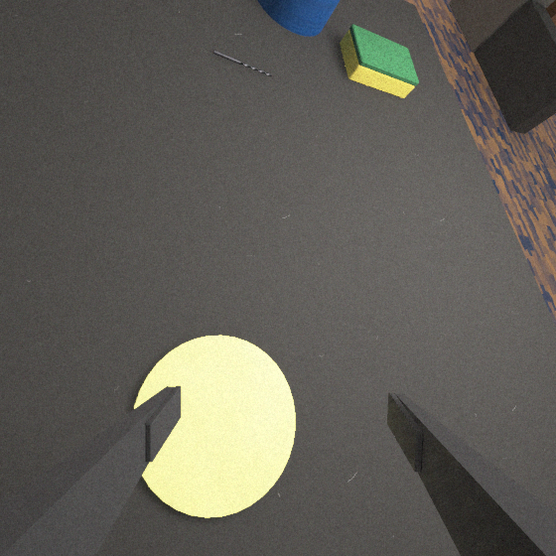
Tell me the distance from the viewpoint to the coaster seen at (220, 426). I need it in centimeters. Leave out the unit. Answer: 22.9
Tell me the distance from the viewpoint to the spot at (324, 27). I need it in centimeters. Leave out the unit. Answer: 44.6
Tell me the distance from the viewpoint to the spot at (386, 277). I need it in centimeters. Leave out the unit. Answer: 34.5
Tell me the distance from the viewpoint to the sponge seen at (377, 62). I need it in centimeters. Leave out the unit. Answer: 42.1
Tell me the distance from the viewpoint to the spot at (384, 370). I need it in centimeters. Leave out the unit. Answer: 30.6
